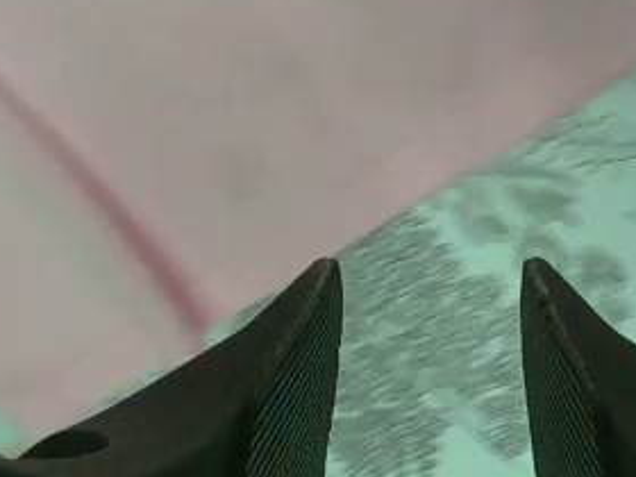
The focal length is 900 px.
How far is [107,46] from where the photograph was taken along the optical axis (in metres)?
0.268

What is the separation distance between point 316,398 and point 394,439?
211 millimetres

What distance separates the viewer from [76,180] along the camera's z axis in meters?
0.294

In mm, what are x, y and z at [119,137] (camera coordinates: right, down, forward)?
(-60, -32, 283)

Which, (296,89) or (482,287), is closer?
(296,89)

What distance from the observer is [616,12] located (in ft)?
0.767

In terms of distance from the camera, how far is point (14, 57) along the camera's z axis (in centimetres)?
27.6

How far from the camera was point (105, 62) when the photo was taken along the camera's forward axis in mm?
271

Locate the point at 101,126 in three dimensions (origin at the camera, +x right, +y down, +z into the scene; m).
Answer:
(-0.066, -0.035, 0.282)

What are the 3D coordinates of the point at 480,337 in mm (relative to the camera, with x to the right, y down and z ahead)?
(54, 33, 297)

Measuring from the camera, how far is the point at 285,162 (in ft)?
0.909

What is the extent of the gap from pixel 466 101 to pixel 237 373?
17.4 cm

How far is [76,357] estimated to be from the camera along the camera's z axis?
0.332 metres

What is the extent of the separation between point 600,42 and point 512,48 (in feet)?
0.082

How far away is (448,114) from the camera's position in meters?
0.258

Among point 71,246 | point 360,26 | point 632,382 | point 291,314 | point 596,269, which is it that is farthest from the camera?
point 71,246

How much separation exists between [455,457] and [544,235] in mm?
97

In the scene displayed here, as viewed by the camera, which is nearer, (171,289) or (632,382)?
(632,382)

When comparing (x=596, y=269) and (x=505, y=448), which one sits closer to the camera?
(x=596, y=269)

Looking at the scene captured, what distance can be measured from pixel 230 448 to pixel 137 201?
22.2cm

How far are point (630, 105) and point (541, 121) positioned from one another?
0.026 meters

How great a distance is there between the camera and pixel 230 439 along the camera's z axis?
81 millimetres

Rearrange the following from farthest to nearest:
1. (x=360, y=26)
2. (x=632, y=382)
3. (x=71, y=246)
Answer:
(x=71, y=246)
(x=360, y=26)
(x=632, y=382)
